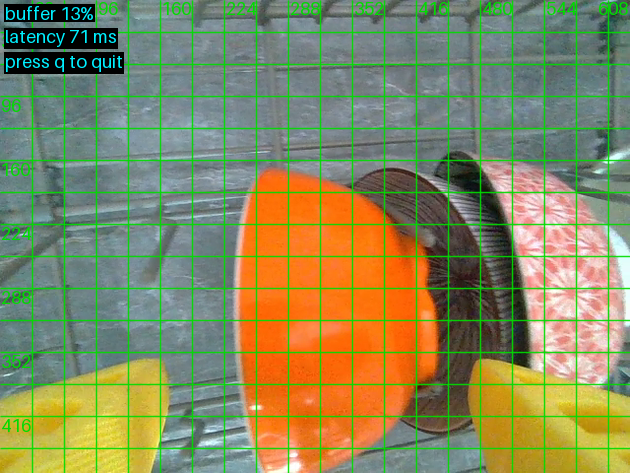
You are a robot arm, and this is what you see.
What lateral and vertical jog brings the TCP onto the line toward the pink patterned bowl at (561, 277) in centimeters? 7.1 centimetres right, 1.2 centimetres up.
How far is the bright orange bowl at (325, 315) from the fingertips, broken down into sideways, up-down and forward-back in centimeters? 0.1 centimetres right, 0.7 centimetres up, 1.6 centimetres forward.
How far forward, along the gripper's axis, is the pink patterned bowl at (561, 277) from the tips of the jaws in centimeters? 2.6 centimetres.
